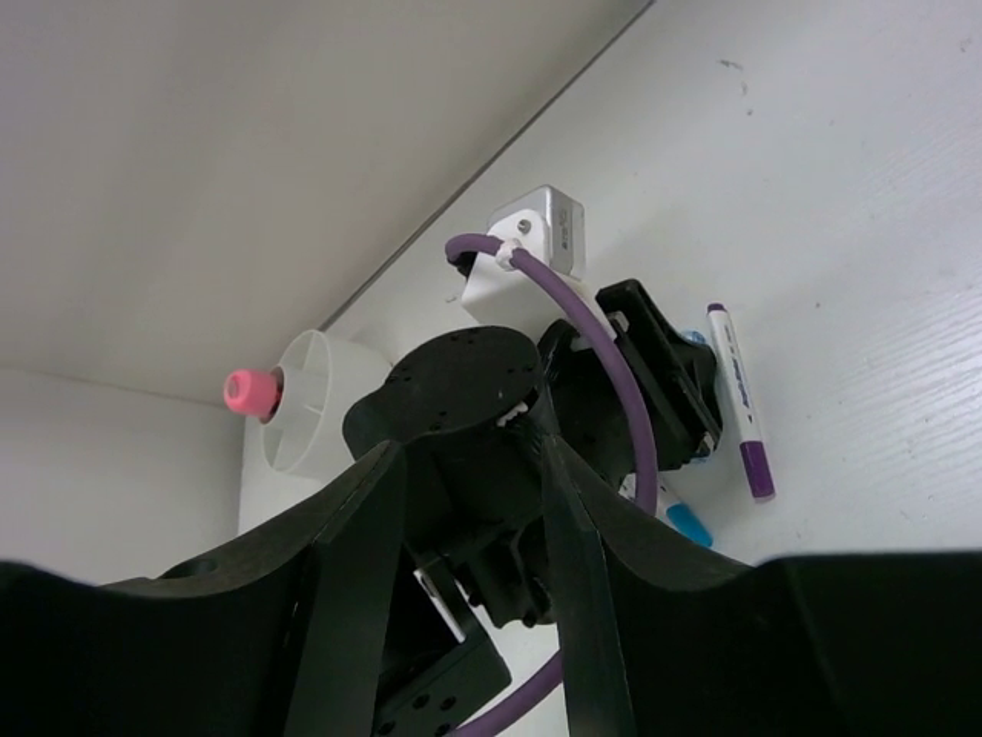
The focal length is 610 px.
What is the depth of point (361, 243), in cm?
75.0
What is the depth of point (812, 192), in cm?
36.3
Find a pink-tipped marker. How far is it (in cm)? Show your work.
Location: (253, 392)
Edge pixels: (224, 385), (278, 399)
Size in the image = √((278 - 224)² + (399 - 385)²) = 56 px
Physical size ≈ 5.2 cm
Distance = focal length × physical size / size in the image = 610 × 5.2 / 56 = 56.6 cm
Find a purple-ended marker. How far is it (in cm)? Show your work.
Location: (721, 326)
Edge pixels: (716, 302), (764, 499)
Size in the image = √((764 - 716)² + (499 - 302)²) = 203 px
Physical size ≈ 12.6 cm
Distance = focal length × physical size / size in the image = 610 × 12.6 / 203 = 37.9 cm
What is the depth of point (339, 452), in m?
0.587
